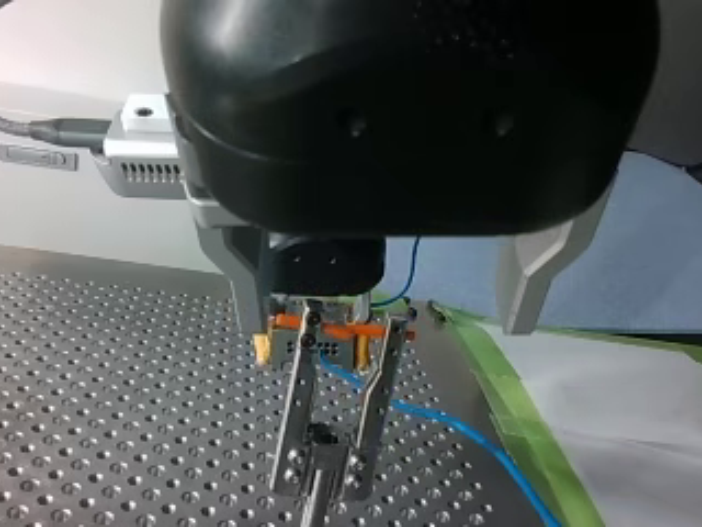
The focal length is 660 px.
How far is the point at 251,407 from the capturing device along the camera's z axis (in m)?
0.44

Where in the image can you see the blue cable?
[442,418]

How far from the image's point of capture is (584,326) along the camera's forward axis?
0.75 meters

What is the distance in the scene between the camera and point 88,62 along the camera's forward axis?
1232mm

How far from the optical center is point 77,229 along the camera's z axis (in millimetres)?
1075

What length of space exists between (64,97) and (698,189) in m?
1.07

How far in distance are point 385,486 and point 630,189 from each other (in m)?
0.80

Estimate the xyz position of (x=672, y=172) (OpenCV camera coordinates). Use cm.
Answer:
(52.4, -14.8, 110.9)

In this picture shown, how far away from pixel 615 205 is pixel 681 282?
7.46 inches

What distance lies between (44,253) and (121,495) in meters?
0.36

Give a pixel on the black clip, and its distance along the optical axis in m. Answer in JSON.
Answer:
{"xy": [325, 449], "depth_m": 0.202}

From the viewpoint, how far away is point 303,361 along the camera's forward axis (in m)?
0.19

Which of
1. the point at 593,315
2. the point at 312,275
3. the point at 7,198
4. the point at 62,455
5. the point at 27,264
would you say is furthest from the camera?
the point at 7,198

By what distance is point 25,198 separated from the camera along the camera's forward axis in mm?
1048

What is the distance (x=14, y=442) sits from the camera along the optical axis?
362 millimetres

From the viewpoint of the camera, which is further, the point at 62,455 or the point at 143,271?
the point at 143,271

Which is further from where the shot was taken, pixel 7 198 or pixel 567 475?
pixel 7 198

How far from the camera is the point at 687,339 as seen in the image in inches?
30.13

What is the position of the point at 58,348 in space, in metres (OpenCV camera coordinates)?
(-0.207, 0.060, 0.467)
